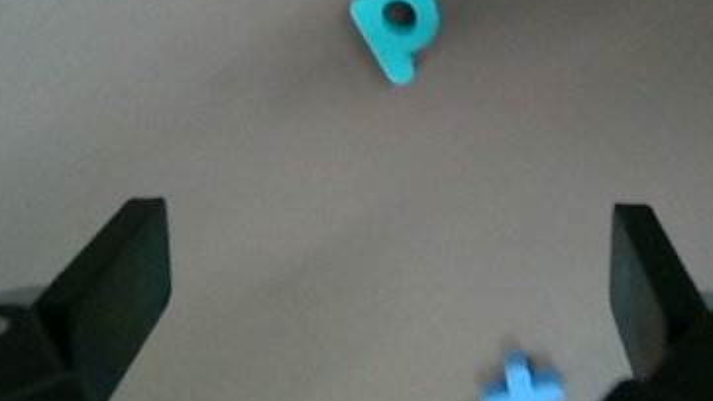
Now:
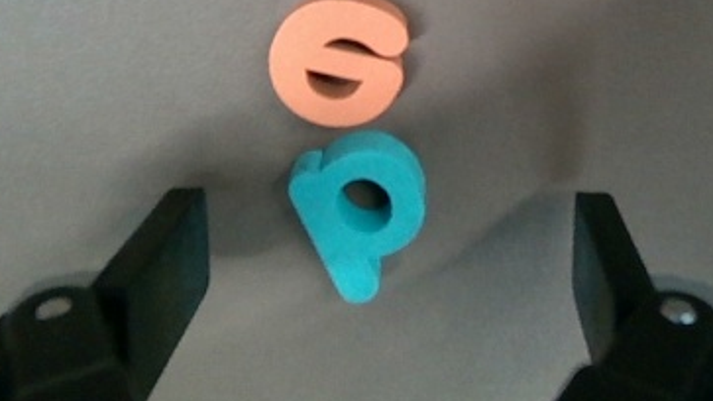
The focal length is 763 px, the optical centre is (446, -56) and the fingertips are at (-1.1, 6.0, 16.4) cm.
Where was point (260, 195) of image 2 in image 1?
[332, 19]
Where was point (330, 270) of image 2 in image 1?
[381, 62]
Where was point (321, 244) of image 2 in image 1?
[373, 45]
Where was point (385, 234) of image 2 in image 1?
[415, 36]
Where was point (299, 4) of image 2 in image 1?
out of view
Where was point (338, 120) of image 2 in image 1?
out of view
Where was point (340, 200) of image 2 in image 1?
[382, 16]
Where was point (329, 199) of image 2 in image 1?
[376, 15]
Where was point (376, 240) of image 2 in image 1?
[409, 40]
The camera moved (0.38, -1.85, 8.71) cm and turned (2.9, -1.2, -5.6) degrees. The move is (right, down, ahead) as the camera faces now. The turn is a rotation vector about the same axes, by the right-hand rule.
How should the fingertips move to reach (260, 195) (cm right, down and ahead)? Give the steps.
Same point in image 1: (332, 19)
Lens distortion: small
Corrected for the turn = (332, 19) rotated by (-2.9, 1.2, 5.6) degrees = (339, 47)
Shift in y = 47 - 195 = -148 px
Pixels from centre = 47 - (-56) = 103 px
Depth = (focal length * move down - pixels from centre * move ahead) / shift = (763 * (-1.85) - 103 * 8.71) / (-148) = (-1411.55 - 897.13) / (-148) = -2308.68 / (-148) = 15.6 cm
Right of the camera = (x - centre x) * depth / focal length = (260 - 446) * 15.6 / 763 = -3.8 cm
Down from the camera = (y - centre y) * depth / focal length = (195 - (-56)) * 15.6 / 763 = 5.1 cm
From the fingertips = (right, down, depth) - fingertips = (-3.8, 5.1, 15.6) - (-1.1, 6.0, 16.4) = (-2.7, -0.9, -0.8) cm
Would the fingertips close on that exact spot? maybe
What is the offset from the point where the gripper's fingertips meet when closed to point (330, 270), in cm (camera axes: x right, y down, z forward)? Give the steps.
Same point in image 1: (381, 62)
Lens distortion: small
Corrected for the turn = (381, 62) rotated by (-2.9, 1.2, 5.6) degrees = (383, 95)
Shift in y = 95 - 270 = -175 px
Pixels from centre = 95 - (-56) = 151 px
Depth = (focal length * move down - pixels from centre * move ahead) / shift = (763 * (-1.85) - 151 * 8.71) / (-175) = (-1411.55 - 1315.21) / (-175) = -2726.76 / (-175) = 15.6 cm
Right of the camera = (x - centre x) * depth / focal length = (330 - 446) * 15.6 / 763 = -2.4 cm
Down from the camera = (y - centre y) * depth / focal length = (270 - (-56)) * 15.6 / 763 = 6.7 cm
From the fingertips = (right, down, depth) - fingertips = (-2.4, 6.7, 15.6) - (-1.1, 6.0, 16.4) = (-1.3, 0.7, -0.8) cm
Would the fingertips close on that exact spot? yes
